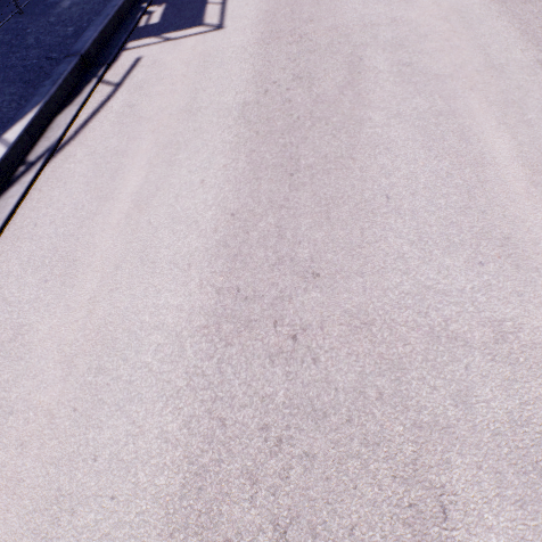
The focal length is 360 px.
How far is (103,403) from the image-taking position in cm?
259

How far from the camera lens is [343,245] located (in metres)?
3.12

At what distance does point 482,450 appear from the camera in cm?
212

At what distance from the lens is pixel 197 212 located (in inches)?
143

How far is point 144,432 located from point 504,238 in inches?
119

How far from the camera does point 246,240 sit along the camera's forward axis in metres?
3.31

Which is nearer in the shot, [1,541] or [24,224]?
[1,541]

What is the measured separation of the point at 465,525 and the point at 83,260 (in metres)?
3.53

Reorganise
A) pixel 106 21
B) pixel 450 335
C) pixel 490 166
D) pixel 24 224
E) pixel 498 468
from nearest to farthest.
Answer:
pixel 498 468 → pixel 450 335 → pixel 490 166 → pixel 24 224 → pixel 106 21

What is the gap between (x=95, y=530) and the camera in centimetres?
213

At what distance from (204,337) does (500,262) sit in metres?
2.28

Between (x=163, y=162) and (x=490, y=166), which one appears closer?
(x=490, y=166)

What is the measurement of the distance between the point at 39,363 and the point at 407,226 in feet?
10.6

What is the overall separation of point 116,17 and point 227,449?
8440mm

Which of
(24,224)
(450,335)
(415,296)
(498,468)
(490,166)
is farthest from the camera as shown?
(24,224)

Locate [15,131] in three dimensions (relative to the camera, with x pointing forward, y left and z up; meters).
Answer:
(4.71, 3.47, 1.89)

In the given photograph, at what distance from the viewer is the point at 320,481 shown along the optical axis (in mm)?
2132

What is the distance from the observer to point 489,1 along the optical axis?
207 inches

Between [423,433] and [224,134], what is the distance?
12.1 ft

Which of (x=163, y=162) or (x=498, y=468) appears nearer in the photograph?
(x=498, y=468)

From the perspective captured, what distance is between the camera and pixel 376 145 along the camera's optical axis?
3.82m

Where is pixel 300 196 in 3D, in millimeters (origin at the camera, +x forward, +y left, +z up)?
(3544, -270, 721)

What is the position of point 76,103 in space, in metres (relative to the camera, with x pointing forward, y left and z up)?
(5.41, 3.00, 2.58)
